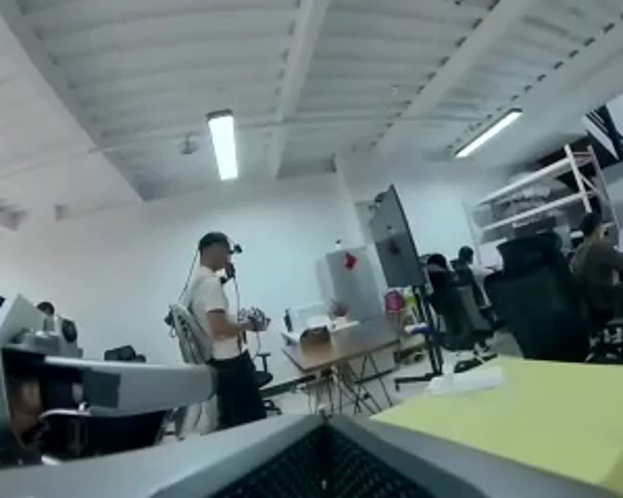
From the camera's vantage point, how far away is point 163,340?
11.097ft

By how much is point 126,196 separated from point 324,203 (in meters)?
2.522

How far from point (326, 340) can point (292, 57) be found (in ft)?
6.999

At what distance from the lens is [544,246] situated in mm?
1298

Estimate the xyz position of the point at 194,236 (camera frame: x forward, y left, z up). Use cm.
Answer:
(370.8, 141.3, 15.5)

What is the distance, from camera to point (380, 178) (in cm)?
427.8

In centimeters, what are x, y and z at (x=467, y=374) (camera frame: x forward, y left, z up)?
(85.6, -47.6, -38.4)

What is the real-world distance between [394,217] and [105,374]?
2.160m

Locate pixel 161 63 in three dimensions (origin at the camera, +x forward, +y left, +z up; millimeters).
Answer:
(1935, 1061, 1299)

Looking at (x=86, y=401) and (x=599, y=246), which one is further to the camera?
(x=599, y=246)

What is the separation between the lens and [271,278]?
379.7 centimetres

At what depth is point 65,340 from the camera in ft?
0.640

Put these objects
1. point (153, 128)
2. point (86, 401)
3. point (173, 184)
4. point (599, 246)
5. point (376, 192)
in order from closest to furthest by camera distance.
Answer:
point (86, 401) → point (599, 246) → point (153, 128) → point (173, 184) → point (376, 192)

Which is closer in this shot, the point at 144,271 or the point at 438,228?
the point at 144,271

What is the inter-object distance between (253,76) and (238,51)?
31.2 cm

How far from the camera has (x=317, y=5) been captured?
1.578 meters

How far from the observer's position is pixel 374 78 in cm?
272.4

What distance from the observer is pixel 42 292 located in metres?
3.178

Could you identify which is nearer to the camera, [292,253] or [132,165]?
[132,165]

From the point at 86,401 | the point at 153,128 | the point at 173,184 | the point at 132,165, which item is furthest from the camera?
the point at 173,184

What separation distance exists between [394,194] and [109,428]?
6.730ft

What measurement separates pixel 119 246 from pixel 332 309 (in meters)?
2.626

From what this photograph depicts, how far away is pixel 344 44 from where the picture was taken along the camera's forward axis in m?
2.207
